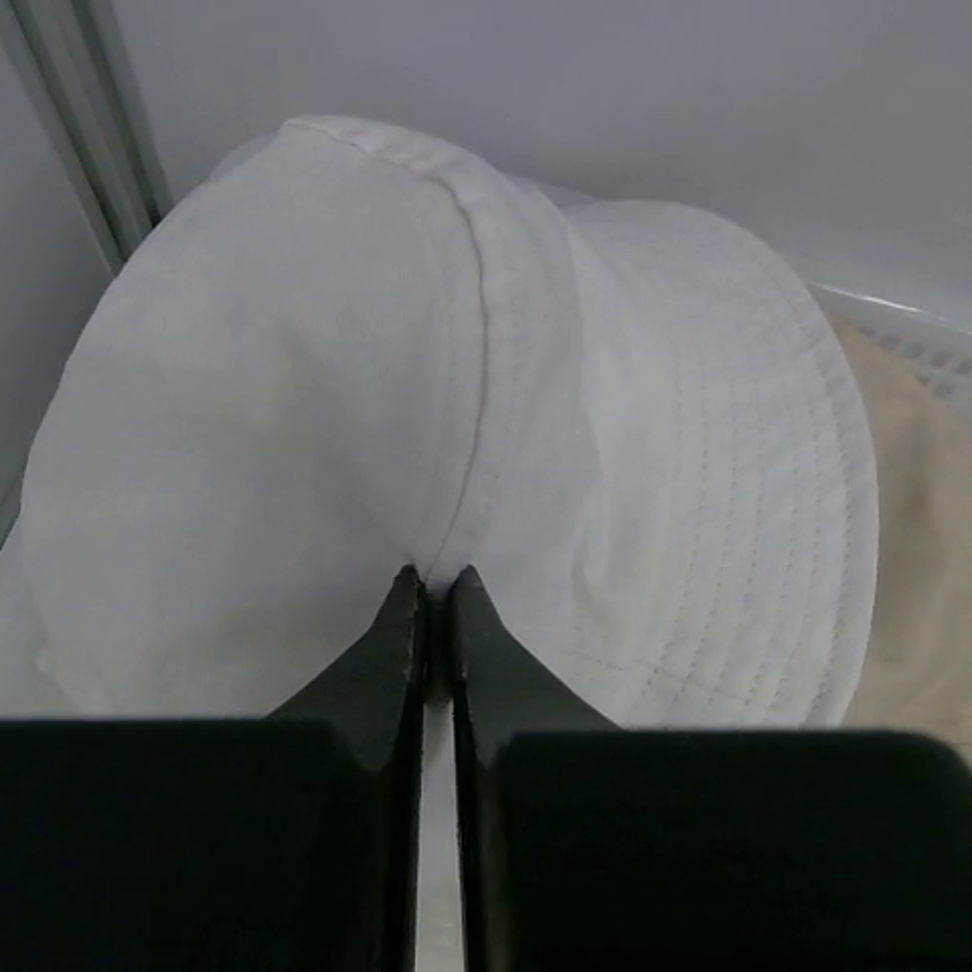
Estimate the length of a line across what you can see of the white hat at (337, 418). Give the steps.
Physical size ≈ 18.5 cm
Edge pixels: (47, 413), (867, 429)
Size in pixels = √((867 − 47)² + (429 − 413)²) = 820 px
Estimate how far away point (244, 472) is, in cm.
16.5
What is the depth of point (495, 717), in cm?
8.1
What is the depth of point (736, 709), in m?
0.162
